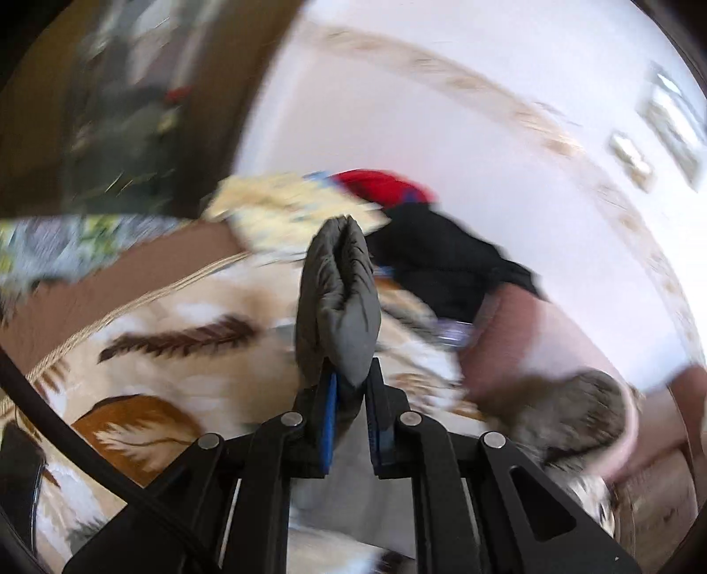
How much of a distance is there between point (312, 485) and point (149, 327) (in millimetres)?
276

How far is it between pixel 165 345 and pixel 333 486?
0.257m

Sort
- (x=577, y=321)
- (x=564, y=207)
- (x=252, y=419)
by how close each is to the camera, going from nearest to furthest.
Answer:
(x=252, y=419), (x=564, y=207), (x=577, y=321)

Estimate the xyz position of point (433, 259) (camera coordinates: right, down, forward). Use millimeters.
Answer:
(171, -78, 550)

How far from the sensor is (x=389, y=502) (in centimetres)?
16.2

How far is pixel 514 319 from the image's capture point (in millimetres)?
490

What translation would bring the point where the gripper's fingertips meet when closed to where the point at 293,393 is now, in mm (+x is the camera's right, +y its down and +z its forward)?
(-75, 90, 198)

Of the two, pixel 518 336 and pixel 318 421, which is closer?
pixel 318 421

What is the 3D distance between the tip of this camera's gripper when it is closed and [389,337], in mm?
317

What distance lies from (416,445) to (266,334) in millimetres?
335

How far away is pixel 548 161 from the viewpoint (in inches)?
19.39

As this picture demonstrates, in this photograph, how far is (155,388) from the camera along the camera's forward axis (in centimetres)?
23.2

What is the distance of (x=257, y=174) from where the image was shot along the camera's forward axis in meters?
0.856

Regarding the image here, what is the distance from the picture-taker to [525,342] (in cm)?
46.2

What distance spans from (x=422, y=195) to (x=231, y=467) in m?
0.669

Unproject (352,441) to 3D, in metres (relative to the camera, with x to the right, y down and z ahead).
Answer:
(0.000, 0.111, 0.188)

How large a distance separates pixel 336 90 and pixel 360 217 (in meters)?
0.455

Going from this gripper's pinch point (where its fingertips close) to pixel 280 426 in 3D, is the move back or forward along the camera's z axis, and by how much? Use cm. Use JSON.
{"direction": "back", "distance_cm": 6.3}

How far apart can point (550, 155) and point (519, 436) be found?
649 mm

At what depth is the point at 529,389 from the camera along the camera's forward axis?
41.8 cm

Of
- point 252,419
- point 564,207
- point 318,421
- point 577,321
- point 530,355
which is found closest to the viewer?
point 318,421

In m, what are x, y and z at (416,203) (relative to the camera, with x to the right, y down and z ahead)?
(0.149, -0.217, 0.596)

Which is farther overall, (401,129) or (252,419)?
(401,129)

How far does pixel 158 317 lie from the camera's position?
294 millimetres

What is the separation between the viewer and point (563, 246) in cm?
55.9

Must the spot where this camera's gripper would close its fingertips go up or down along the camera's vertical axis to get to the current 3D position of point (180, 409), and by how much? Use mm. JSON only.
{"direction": "down", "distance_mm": 88}

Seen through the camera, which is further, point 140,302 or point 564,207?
point 564,207
